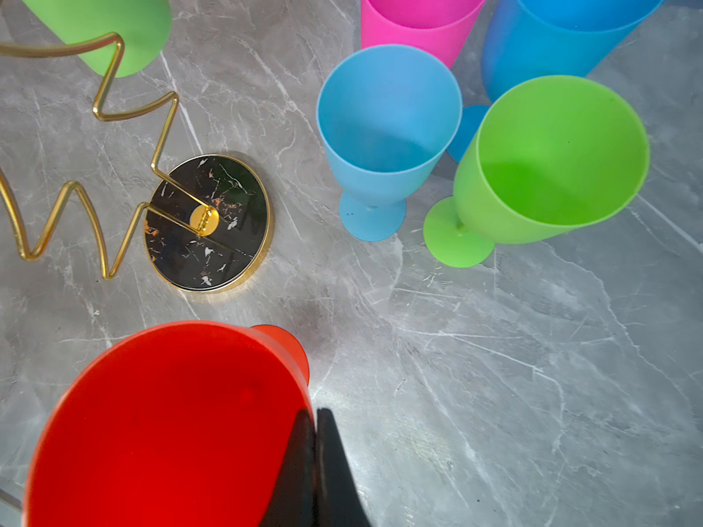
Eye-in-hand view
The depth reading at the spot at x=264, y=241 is 317 millimetres.
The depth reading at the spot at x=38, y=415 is 310 millimetres.
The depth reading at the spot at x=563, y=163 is 224 millimetres.
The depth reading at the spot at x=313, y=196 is 345 millimetres.
